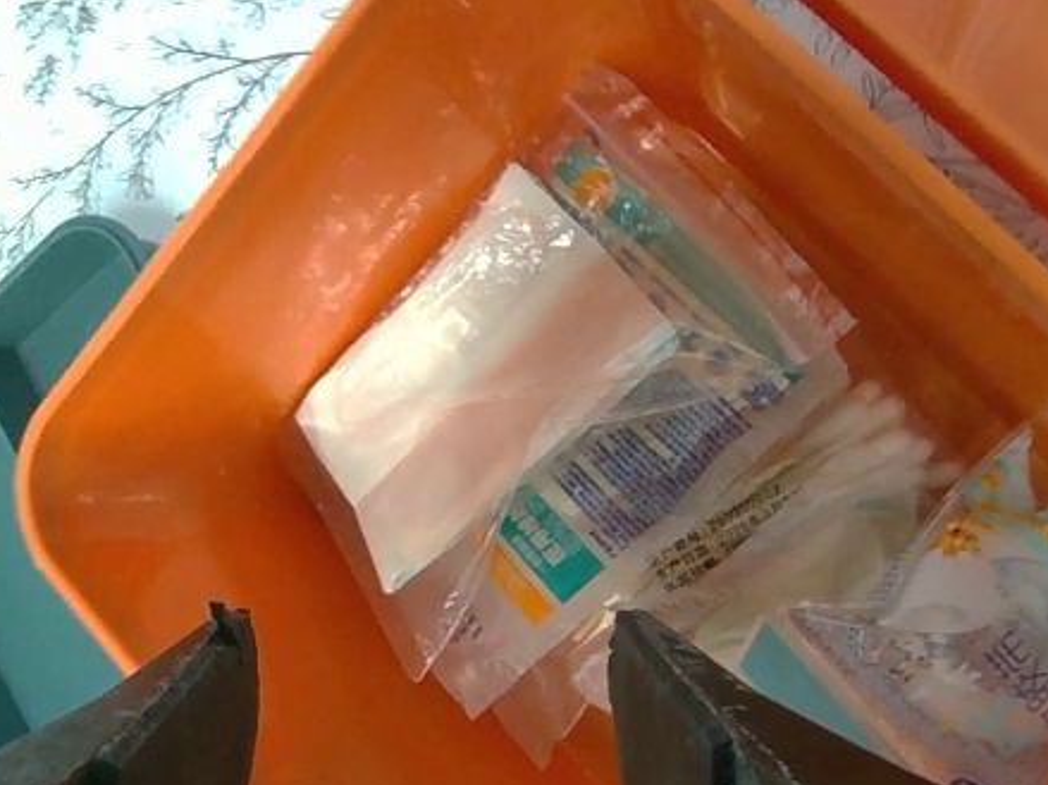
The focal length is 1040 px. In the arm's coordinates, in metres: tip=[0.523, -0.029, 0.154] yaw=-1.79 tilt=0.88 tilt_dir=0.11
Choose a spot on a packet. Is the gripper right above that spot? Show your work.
Packet: pixel (1027, 662)
Where the gripper would land: (592, 561)
Offset right in the picture ≈ 0.091 m
Offset up in the picture ≈ -0.020 m
Picture right, in the arm's axes = (cos(yaw), sin(yaw)) = (cos(-1.79), sin(-1.79)) = (-0.217, -0.976)
Picture up, in the arm's axes = (-sin(yaw), cos(yaw)) = (0.976, -0.217)
Move = offset right × picture right + offset up × picture up = 0.091 × (-0.217, -0.976) + (-0.020) × (0.976, -0.217) = (-0.039, -0.084) m
Target = tip + move = (0.523, -0.029) + (-0.039, -0.084) = (0.484, -0.113) m
Distance to move = √((-0.039)² + (-0.084)²) = 0.093 m
Lined up (within 0.02 m)? 0.093 ≥ 0.02, so no
